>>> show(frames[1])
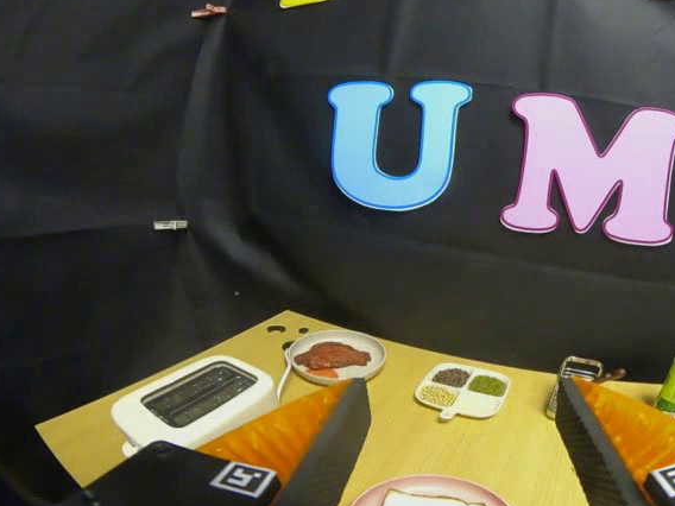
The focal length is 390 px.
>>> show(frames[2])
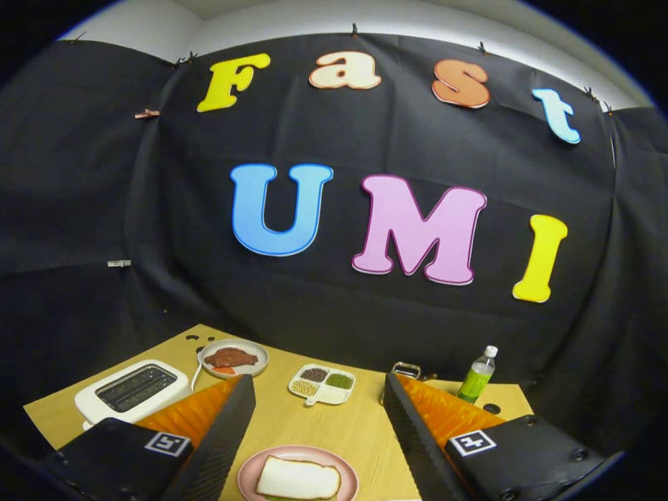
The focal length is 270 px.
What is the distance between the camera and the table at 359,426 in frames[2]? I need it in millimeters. ~453mm
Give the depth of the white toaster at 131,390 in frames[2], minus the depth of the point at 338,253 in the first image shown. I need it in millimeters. -642mm
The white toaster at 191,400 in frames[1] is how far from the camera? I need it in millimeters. ~386mm
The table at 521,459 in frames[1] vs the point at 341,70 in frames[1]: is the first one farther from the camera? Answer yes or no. no
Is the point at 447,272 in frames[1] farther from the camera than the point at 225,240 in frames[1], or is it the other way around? the point at 225,240 in frames[1]
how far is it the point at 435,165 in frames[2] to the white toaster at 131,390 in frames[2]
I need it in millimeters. ~866mm
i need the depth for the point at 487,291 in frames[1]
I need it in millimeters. ~739mm
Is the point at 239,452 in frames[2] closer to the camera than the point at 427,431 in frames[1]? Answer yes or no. yes
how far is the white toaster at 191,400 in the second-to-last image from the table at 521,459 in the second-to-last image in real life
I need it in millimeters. ~444mm
